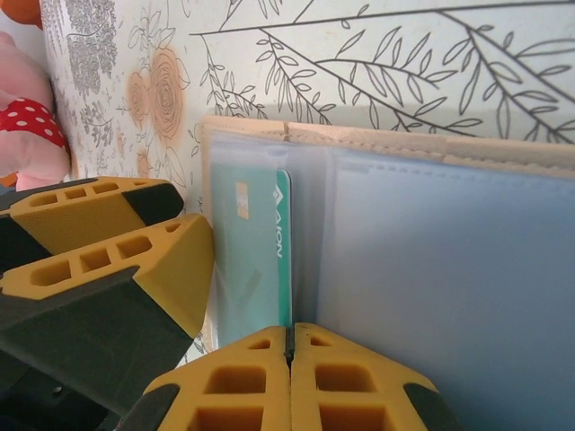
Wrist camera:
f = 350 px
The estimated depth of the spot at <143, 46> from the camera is 179mm.
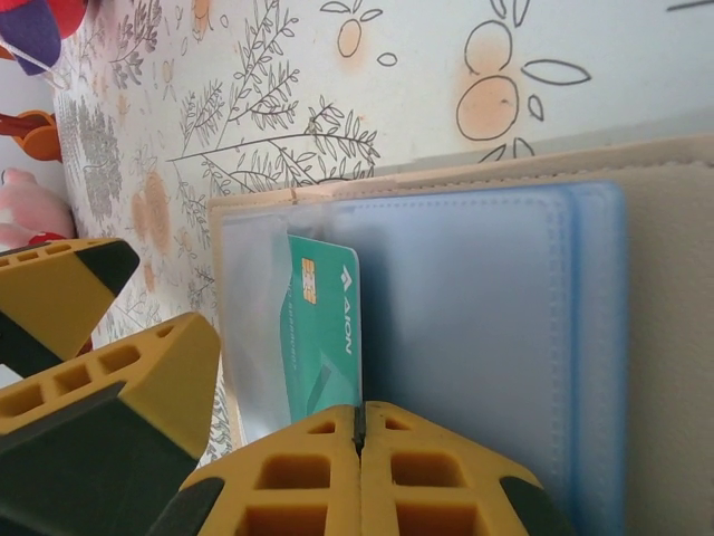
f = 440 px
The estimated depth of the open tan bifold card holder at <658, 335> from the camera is 62mm.
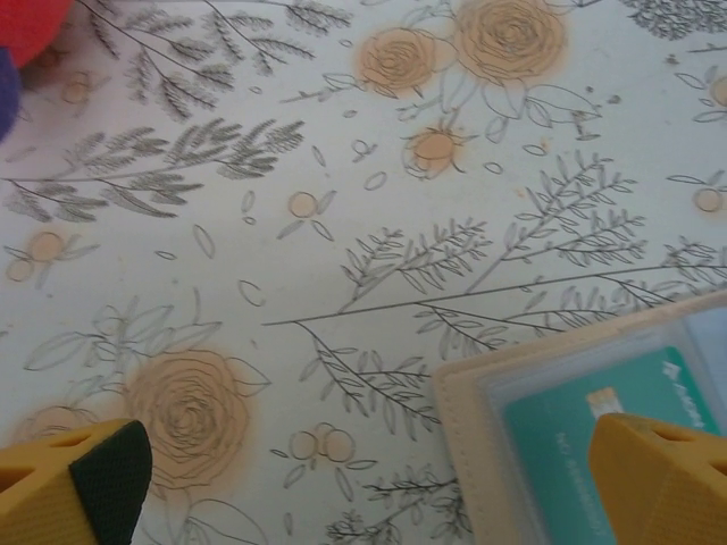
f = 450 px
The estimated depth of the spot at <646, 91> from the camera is 154mm.
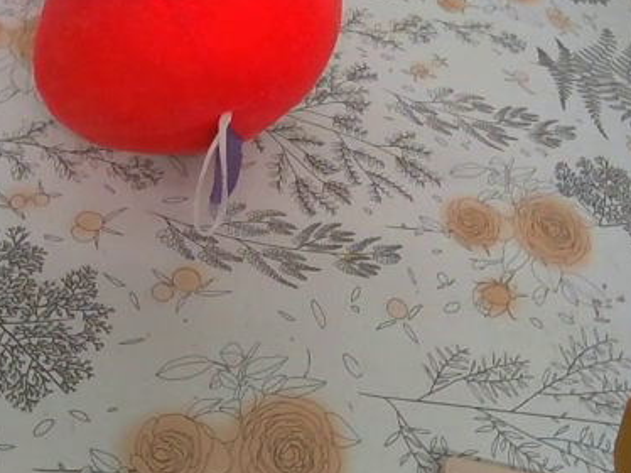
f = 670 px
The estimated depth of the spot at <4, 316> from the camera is 246mm.
